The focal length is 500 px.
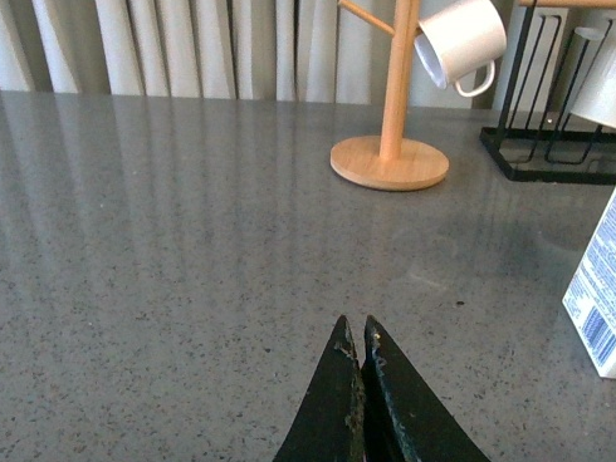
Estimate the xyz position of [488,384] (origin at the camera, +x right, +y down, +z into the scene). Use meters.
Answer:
(0.101, 0.086, 0.282)

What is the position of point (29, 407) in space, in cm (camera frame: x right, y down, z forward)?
(-14.2, 9.0, 25.3)

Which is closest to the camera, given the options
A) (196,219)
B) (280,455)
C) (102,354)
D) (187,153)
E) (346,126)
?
(280,455)

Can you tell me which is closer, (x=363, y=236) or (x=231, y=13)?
(x=363, y=236)

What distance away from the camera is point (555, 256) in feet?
1.317

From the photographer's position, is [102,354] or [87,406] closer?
[87,406]

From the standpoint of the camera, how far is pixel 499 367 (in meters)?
0.294

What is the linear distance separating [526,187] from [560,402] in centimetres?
28.8

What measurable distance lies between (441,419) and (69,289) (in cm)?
32.0

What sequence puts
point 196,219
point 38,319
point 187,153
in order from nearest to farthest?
point 38,319, point 196,219, point 187,153

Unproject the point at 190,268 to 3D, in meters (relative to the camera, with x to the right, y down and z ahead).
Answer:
(-0.085, 0.027, 0.364)

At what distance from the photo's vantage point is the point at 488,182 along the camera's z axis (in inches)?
20.33

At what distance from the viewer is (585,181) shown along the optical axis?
52.3 cm

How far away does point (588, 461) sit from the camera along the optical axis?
244 millimetres

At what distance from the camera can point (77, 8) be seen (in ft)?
2.227

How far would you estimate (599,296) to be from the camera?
30.2 centimetres

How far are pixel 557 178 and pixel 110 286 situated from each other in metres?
0.443

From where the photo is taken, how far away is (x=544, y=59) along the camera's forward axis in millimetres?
614

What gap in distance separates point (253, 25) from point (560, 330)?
537 millimetres

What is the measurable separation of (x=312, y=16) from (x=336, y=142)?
0.628 feet

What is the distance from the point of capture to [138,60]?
70.7cm

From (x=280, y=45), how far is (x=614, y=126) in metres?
0.420

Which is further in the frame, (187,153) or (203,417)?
(187,153)
